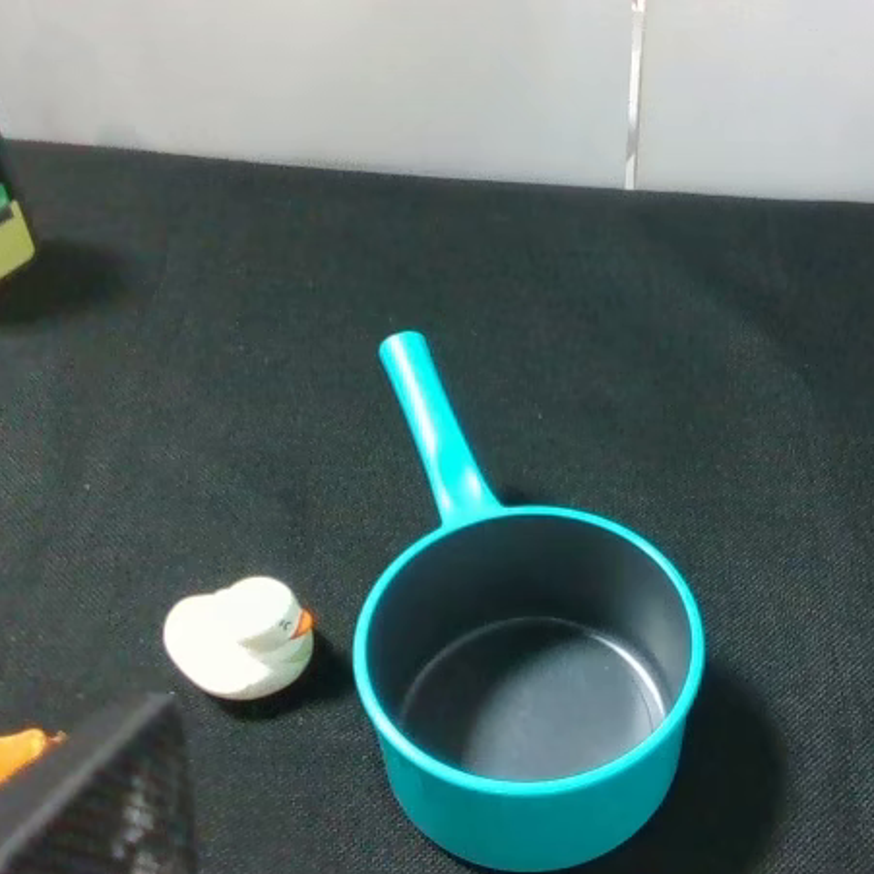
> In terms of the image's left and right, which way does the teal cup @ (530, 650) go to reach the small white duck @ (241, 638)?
left
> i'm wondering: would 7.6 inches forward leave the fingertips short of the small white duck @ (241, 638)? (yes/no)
yes
